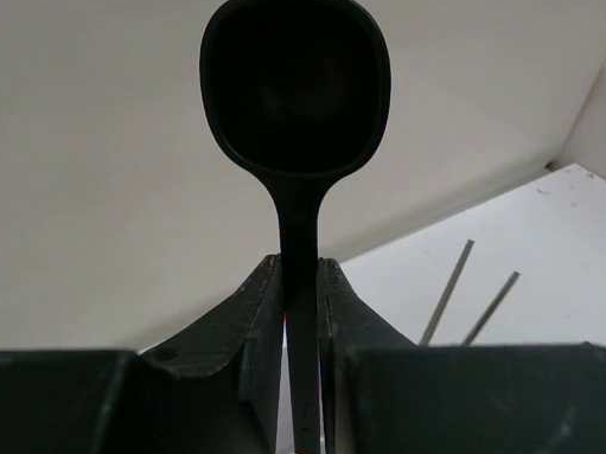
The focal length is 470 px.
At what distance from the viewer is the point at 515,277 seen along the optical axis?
48.3 centimetres

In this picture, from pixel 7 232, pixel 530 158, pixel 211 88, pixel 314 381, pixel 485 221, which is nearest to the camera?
pixel 211 88

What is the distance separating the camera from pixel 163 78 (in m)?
0.272

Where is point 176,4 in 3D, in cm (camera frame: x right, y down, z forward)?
(-6.9, -12.1, 25.0)

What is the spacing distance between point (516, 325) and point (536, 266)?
0.311 feet

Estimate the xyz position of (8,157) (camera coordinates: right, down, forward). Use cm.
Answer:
(-15.9, -3.8, 25.2)

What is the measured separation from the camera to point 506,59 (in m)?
0.455

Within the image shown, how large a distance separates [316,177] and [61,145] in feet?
0.674

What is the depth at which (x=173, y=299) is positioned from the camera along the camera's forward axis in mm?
397

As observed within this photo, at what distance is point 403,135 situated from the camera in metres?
0.437

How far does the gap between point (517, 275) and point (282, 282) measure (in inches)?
16.70

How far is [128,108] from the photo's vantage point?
0.272 metres

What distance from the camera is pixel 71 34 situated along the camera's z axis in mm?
232

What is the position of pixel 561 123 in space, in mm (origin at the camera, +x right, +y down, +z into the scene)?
(358, -143, 625)

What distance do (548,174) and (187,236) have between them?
1.703 ft

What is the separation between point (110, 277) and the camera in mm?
344

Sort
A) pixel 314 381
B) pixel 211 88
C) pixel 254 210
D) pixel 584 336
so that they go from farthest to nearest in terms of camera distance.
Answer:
1. pixel 584 336
2. pixel 254 210
3. pixel 314 381
4. pixel 211 88

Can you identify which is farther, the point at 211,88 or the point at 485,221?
the point at 485,221

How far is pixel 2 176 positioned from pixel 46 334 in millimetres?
140

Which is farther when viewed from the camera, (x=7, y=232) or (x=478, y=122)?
(x=478, y=122)

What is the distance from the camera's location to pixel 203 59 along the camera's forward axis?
4.16 inches

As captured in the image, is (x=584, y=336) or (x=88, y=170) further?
(x=584, y=336)

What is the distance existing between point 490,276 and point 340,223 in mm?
170
